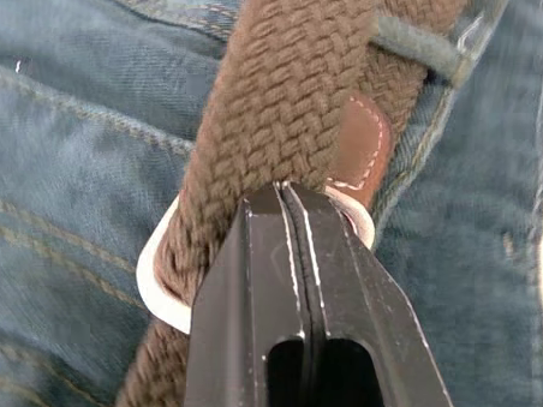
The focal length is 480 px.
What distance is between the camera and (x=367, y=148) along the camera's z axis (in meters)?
0.115

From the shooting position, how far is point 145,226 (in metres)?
0.107

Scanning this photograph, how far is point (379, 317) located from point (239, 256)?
0.82 inches

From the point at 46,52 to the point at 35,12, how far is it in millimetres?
20

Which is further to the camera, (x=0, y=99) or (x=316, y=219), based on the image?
(x=0, y=99)

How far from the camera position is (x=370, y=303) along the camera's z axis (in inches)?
2.53

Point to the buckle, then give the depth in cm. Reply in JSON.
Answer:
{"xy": [149, 281], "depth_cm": 9.1}

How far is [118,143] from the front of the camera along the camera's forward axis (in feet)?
0.383

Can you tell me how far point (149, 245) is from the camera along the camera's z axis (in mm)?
98

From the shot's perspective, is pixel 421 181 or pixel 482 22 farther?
pixel 482 22

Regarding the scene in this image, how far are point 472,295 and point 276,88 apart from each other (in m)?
0.065

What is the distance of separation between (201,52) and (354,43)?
0.057 metres

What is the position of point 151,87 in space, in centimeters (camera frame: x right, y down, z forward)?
(-3.4, -3.3, 12.9)

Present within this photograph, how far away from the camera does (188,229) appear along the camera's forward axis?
8.5 cm

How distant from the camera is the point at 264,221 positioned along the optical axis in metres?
0.074

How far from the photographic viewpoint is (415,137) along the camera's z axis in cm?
12.8

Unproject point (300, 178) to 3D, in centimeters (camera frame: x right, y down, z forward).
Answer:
(0.5, -0.5, 9.0)
